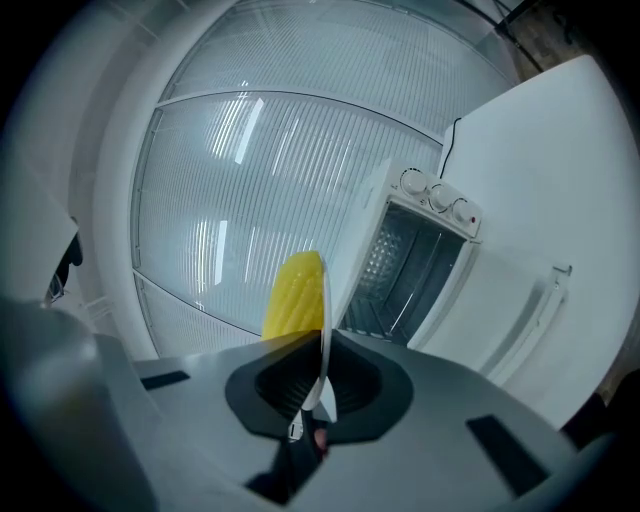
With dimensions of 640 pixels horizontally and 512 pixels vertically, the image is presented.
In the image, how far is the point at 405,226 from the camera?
0.462 meters

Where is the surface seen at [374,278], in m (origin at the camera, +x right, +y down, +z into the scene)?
(0.199, 0.085, 0.540)

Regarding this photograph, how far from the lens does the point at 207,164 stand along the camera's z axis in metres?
0.487

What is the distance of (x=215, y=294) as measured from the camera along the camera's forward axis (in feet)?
2.073

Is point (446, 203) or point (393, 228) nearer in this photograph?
point (446, 203)

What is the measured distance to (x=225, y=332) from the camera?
677 millimetres

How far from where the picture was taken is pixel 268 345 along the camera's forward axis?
0.070 m

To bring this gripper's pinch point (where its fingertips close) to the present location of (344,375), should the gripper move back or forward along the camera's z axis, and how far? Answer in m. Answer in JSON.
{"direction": "back", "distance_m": 0.029}

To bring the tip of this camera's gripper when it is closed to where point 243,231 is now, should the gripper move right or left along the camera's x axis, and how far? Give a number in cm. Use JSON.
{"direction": "left", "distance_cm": 29.7}

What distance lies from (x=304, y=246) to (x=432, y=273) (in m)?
0.420

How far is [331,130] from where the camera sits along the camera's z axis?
44.7 centimetres

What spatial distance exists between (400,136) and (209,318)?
3.948 feet

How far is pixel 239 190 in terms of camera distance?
0.513m

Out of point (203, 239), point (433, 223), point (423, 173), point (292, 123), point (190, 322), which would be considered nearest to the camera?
point (423, 173)

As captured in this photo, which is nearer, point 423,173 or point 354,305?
point 423,173

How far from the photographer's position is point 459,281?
0.893ft

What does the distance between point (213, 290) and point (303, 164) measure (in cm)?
68.4

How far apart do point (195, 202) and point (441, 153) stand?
1.045 meters

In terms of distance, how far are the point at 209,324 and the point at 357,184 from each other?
985 millimetres

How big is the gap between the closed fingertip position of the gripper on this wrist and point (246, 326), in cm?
72.9

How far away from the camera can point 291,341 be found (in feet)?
0.256

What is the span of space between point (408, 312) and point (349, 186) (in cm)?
44.4

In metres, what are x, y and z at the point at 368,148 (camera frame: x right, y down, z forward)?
(0.169, -0.381, 0.457)

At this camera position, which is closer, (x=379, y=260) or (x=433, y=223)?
(x=433, y=223)

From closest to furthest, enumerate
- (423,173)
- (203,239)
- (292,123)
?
(423,173)
(292,123)
(203,239)

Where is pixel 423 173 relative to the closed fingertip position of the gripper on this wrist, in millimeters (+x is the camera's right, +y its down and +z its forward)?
(190, -199, 112)

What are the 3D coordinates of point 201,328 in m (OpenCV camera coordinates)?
(-0.693, 0.424, 0.691)
